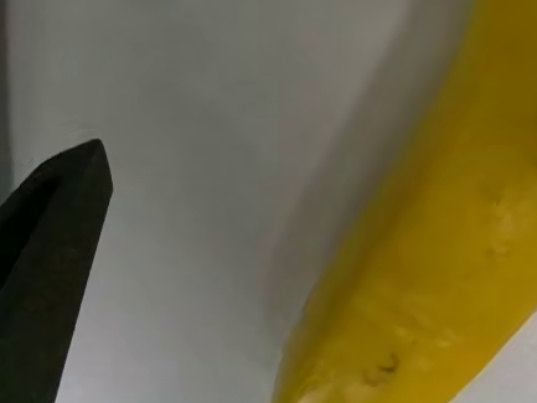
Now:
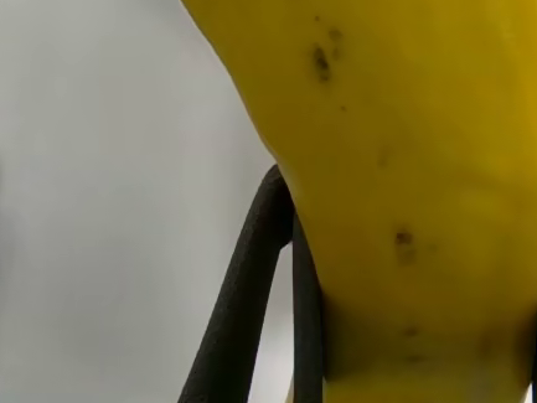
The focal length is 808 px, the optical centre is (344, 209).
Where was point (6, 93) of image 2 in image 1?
out of view
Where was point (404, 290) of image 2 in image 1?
moved
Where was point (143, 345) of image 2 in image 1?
[255, 79]
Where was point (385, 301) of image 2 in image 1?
moved
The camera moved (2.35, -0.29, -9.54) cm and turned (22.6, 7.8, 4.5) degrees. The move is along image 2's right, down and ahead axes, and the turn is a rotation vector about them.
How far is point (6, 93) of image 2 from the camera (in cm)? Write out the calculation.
Match in image 1: out of view, so can't triangulate
Depth ~ 22.6 cm
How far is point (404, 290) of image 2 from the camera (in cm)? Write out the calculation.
Match in image 1: it moved, so can't triangulate
Depth ~ 9.4 cm
